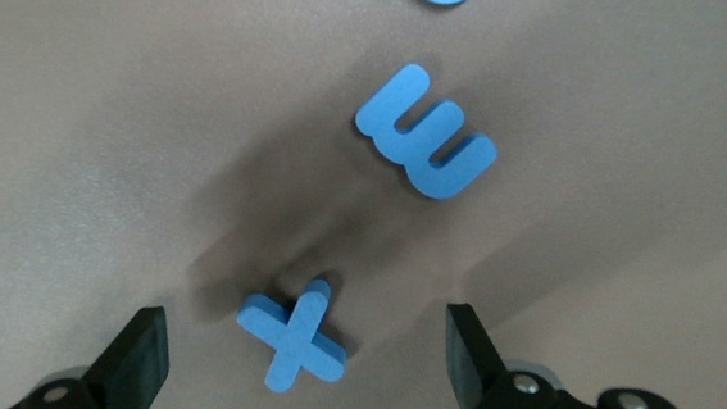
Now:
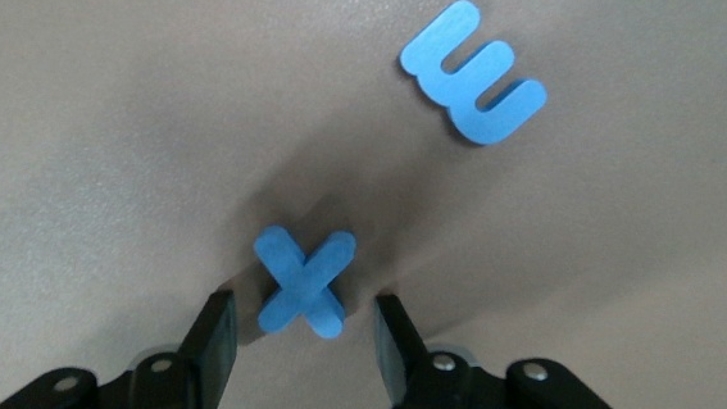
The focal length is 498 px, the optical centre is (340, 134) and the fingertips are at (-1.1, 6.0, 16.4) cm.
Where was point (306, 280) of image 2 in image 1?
[294, 336]
